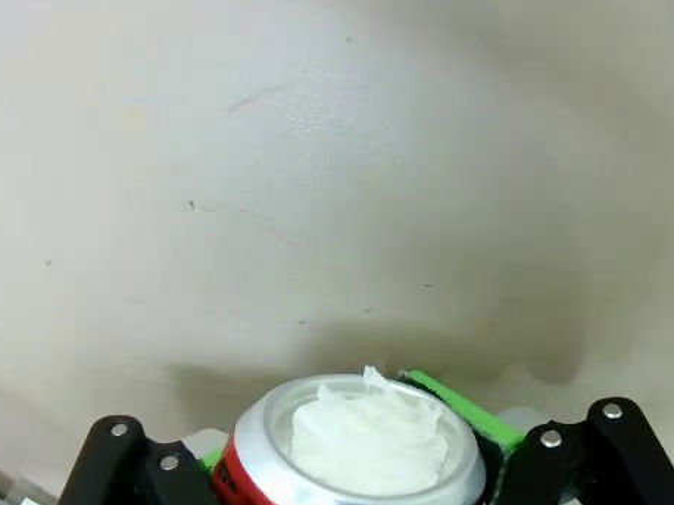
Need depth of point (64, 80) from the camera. Around 12.6 centimeters.
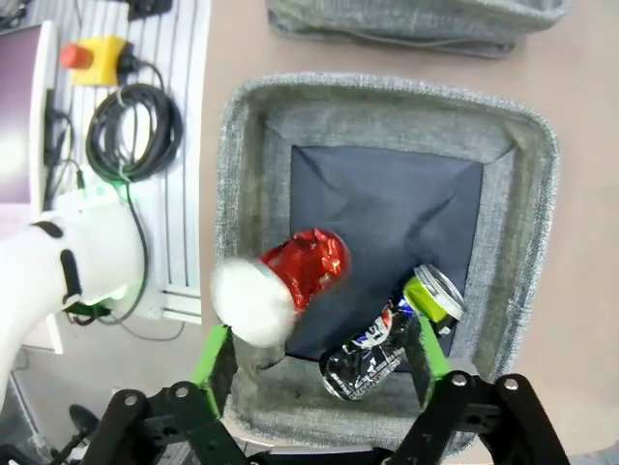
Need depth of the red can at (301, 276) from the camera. Around 24.6 centimeters.
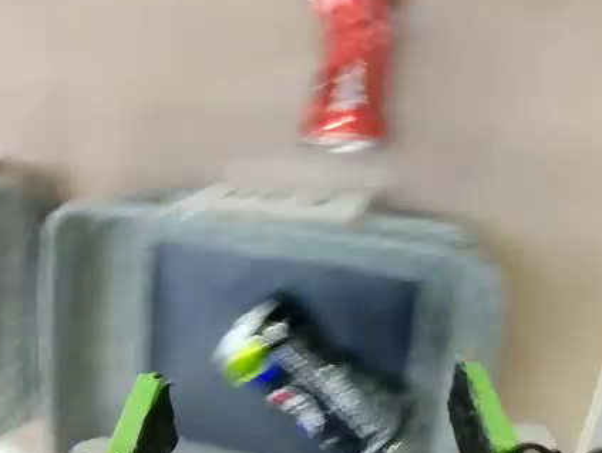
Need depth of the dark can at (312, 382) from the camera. Around 31.6 centimeters.
